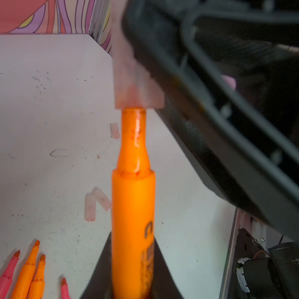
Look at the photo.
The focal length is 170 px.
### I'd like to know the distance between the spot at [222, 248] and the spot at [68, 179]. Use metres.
0.344

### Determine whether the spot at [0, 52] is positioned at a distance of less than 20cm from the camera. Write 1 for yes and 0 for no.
0

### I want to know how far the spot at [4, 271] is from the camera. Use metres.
0.174

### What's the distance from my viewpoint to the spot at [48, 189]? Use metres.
0.249

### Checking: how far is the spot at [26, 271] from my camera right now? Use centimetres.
18.2

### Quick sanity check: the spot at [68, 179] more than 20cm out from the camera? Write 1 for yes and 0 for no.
1

